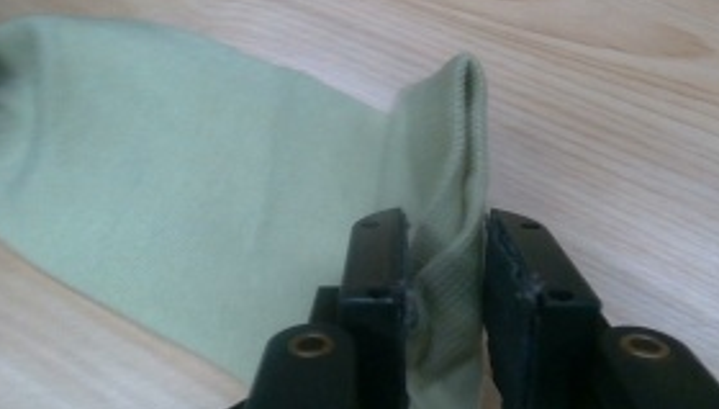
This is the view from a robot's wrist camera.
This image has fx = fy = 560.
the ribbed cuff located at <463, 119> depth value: 10.1cm.
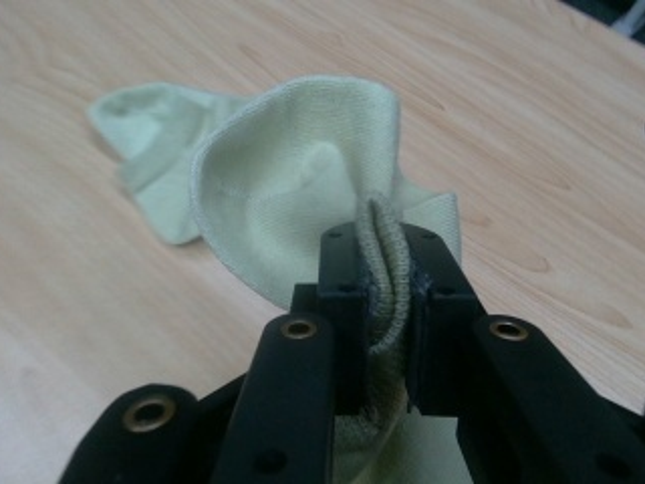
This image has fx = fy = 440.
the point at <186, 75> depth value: 30.2cm.
